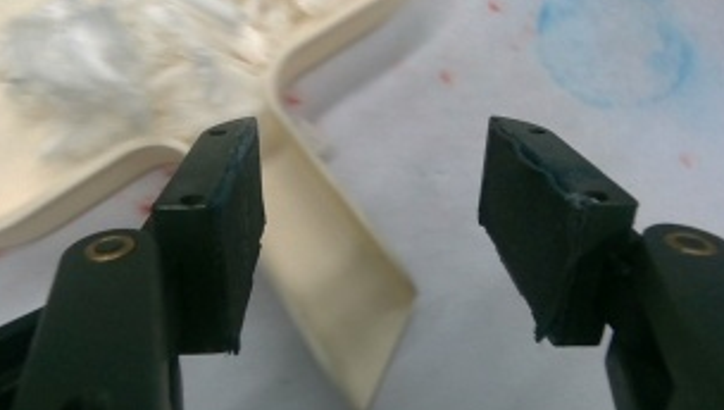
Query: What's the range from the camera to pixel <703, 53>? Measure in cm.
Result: Approx. 15.5cm
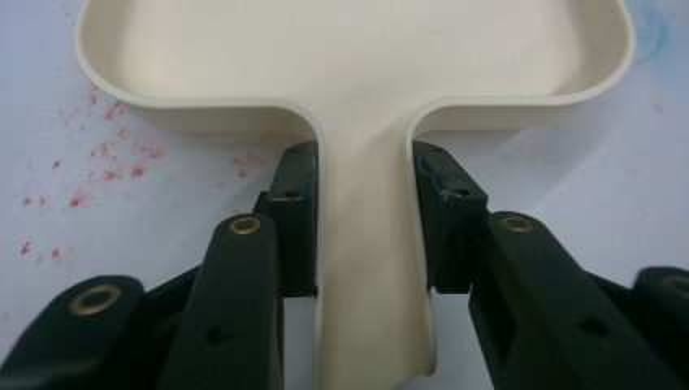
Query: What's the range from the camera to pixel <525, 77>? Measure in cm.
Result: Approx. 12.5cm
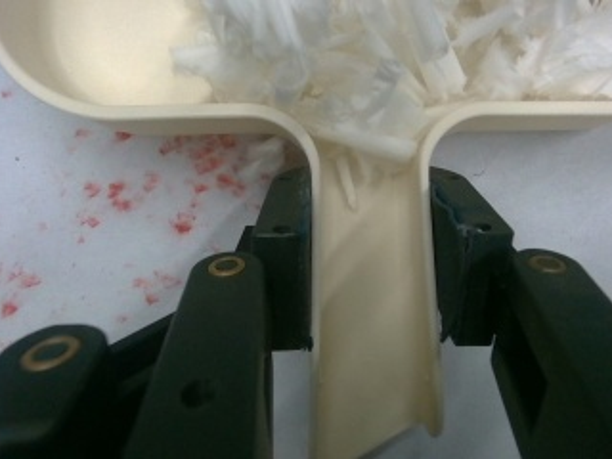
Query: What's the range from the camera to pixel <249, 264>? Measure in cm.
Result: Approx. 7.2cm
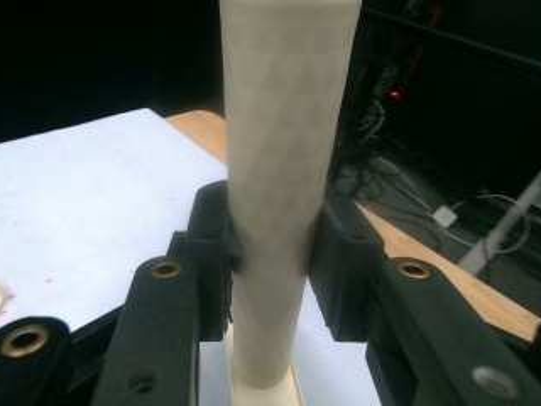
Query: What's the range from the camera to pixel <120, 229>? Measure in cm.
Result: Approx. 29.1cm
